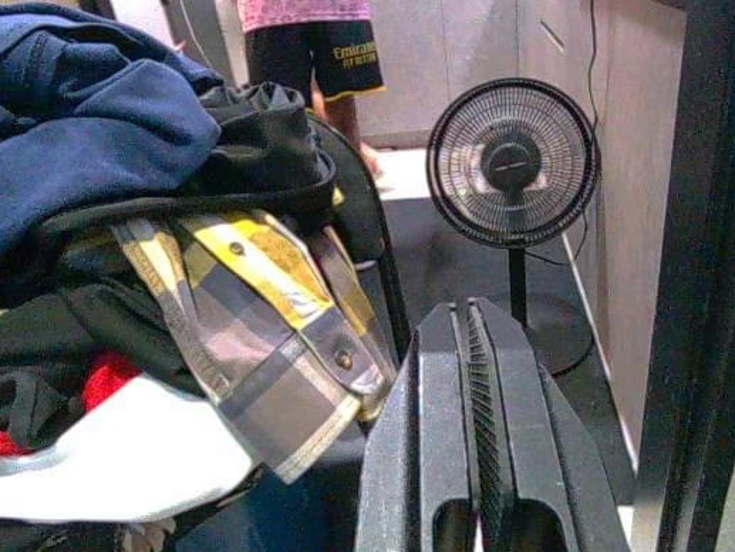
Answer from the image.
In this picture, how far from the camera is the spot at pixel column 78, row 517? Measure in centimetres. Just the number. 26.7
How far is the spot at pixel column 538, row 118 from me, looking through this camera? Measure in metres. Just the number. 1.027
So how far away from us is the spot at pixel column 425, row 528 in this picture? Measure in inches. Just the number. 2.6
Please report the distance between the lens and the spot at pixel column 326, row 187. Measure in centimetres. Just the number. 40.5
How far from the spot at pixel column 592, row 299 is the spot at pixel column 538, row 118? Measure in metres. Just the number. 0.410
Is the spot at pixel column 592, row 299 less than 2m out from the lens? Yes
